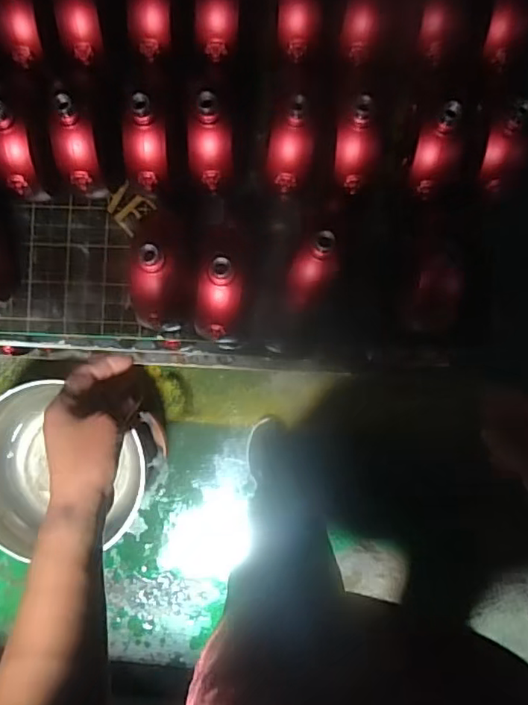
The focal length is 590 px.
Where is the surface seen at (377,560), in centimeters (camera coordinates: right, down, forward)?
(23.6, 43.5, 120.4)

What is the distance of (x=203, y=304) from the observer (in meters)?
0.680

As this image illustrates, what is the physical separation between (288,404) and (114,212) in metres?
0.575

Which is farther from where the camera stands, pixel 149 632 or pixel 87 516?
pixel 149 632

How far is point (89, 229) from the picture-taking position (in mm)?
805

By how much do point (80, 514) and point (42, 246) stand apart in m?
0.519

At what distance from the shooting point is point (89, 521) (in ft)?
1.316

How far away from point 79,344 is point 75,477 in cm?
59.7

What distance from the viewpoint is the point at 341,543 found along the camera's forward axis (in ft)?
3.951

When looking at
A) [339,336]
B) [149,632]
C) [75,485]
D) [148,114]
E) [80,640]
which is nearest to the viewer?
[80,640]

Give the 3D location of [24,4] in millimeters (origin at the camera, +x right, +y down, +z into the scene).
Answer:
(-278, -401, 695)

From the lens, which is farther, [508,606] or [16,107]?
[508,606]

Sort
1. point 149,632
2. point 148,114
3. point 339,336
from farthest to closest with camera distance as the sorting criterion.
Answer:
point 149,632 > point 339,336 > point 148,114

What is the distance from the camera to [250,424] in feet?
4.045

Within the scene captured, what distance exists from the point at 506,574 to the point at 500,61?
3.175 feet

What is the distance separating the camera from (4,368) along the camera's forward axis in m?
1.241

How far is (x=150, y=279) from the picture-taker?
0.669 meters

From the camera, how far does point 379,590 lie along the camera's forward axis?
1.187 metres

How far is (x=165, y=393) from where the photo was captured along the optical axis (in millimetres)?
1235

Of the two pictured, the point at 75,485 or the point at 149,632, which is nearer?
the point at 75,485

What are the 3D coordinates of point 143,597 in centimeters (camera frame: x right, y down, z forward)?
(-25.6, 52.0, 119.4)

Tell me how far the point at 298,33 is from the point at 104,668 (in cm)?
67.7

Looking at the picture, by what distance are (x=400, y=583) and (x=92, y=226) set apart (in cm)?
93.0
